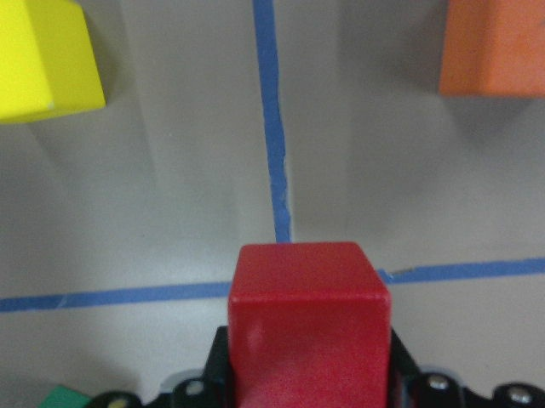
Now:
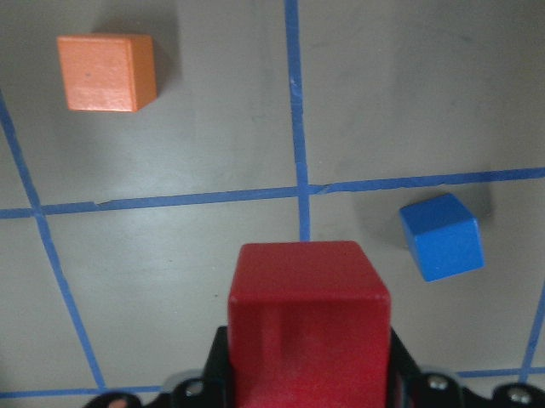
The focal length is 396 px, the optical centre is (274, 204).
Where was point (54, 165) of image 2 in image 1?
[338, 209]
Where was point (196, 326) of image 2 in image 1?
out of view
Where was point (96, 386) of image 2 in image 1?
out of view
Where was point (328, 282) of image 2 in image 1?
moved
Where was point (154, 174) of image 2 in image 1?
[501, 223]
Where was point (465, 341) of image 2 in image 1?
out of view
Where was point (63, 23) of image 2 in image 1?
out of view
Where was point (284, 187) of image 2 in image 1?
out of view
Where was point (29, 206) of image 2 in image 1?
hidden
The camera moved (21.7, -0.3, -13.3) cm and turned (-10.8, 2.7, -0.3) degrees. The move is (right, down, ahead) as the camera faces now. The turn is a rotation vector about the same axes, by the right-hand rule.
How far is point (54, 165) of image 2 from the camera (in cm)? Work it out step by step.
Match in image 1: (338, 209)
Lens distortion: small
Without the rotation = (338, 209) rotated by (10.8, -2.7, 0.3) degrees = (320, 134)
Shift in x = 320 - 54 = 266 px
Pixels from centre = 320 - 274 = 46 px
Depth = (focal length * move right - pixels from centre * move ahead) / shift = (396 * 21.7 - 46 * (-13.3)) / 266 = (8593.2 - (-611.8)) / 266 = 9205 / 266 = 34.6 cm
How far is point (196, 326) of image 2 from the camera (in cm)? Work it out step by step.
Match in image 1: out of view, so can't triangulate
Depth ≈ 42.2 cm
